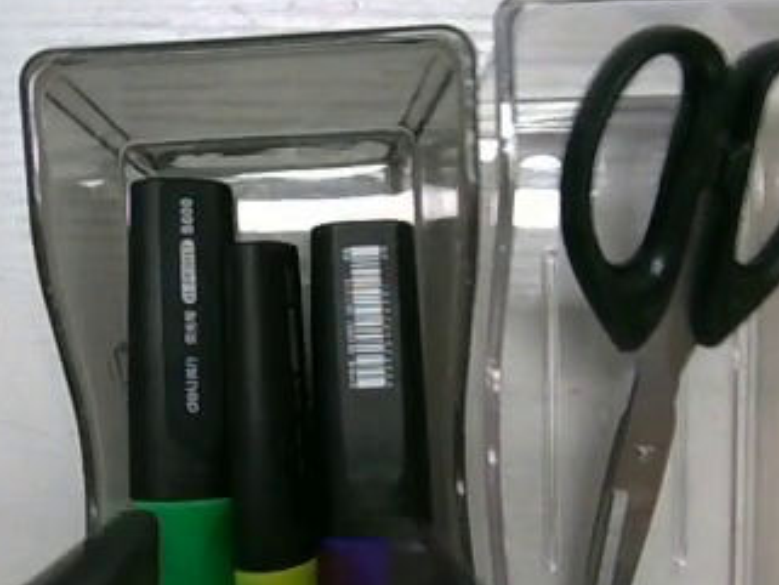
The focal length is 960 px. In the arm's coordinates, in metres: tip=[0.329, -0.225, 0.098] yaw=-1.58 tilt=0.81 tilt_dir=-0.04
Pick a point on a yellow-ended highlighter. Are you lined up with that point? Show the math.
Yellow-ended highlighter: pixel (268, 370)
Spot straight below the gripper: (273, 483)
Offset right in the picture ~ -0.001 m
Offset up in the picture ~ 0.026 m
Picture right, in the arm's axes = (cos(yaw), sin(yaw)) = (cos(-1.58), sin(-1.58)) = (-0.009, -1.000)
Picture up, in the arm's axes = (-sin(yaw), cos(yaw)) = (1.000, -0.009)
Move = offset right * picture right + offset up * picture up = -0.001 * (-0.009, -1.000) + 0.026 * (1.000, -0.009) = (0.026, 0.001) m
New position = tip + move = (0.329, -0.225) + (0.026, 0.001) = (0.355, -0.224) m
Length of the move = sqrt(0.026**2 + 0.001**2) = 0.026 m
Lined up (within 0.02 m)? 0.026 >= 0.02, so no
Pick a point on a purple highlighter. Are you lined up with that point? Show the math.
Purple highlighter: pixel (365, 341)
Spot straight below the gripper: (273, 483)
Offset right in the picture ~ 0.021 m
Offset up in the picture ~ 0.032 m
Picture right, in the arm's axes = (cos(yaw), sin(yaw)) = (cos(-1.58), sin(-1.58)) = (-0.009, -1.000)
Picture up, in the arm's axes = (-sin(yaw), cos(yaw)) = (1.000, -0.009)
Move = offset right * picture right + offset up * picture up = 0.021 * (-0.009, -1.000) + 0.032 * (1.000, -0.009) = (0.032, -0.021) m
New position = tip + move = (0.329, -0.225) + (0.032, -0.021) = (0.361, -0.246) m
Length of the move = sqrt(0.032**2 + (-0.021)**2) = 0.038 m
Lined up (within 0.02 m)? 0.038 >= 0.02, so no
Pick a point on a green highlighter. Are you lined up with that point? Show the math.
Green highlighter: pixel (183, 214)
Spot straight below the gripper: (273, 483)
Offset right in the picture ~ -0.021 m
Offset up in the picture ~ 0.061 m
Picture right, in the arm's axes = (cos(yaw), sin(yaw)) = (cos(-1.58), sin(-1.58)) = (-0.009, -1.000)
Picture up, in the arm's axes = (-sin(yaw), cos(yaw)) = (1.000, -0.009)
Move = offset right * picture right + offset up * picture up = -0.021 * (-0.009, -1.000) + 0.061 * (1.000, -0.009) = (0.061, 0.020) m
New position = tip + move = (0.329, -0.225) + (0.061, 0.020) = (0.390, -0.205) m
Length of the move = sqrt(0.061**2 + 0.020**2) = 0.064 m
Lined up (within 0.02 m)? 0.064 >= 0.02, so no
